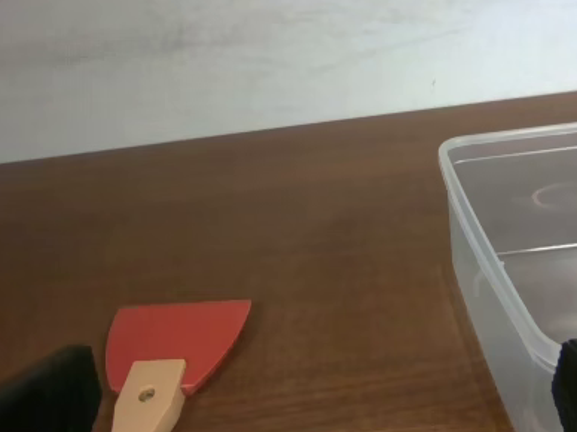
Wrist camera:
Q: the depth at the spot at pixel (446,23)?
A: 54.3 cm
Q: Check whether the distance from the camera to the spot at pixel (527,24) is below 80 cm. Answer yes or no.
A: yes
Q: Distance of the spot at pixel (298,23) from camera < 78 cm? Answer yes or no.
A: yes
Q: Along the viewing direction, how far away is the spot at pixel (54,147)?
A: 64.7 cm
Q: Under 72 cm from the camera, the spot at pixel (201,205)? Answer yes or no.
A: yes
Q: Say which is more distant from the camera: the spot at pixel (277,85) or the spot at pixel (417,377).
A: the spot at pixel (277,85)
